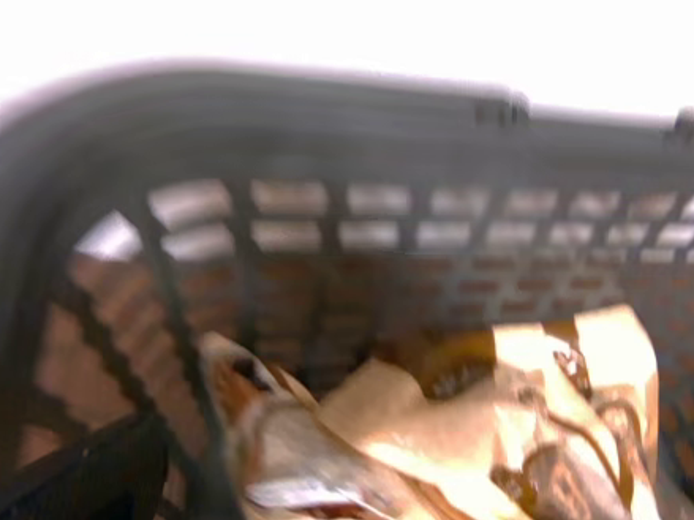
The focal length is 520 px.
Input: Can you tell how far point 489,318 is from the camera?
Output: 301 mm
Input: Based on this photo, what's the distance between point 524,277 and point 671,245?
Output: 93 mm
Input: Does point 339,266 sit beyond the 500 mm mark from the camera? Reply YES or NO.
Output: NO
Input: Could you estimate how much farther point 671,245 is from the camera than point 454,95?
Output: 87 mm
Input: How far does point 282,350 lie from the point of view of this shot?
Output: 280 mm
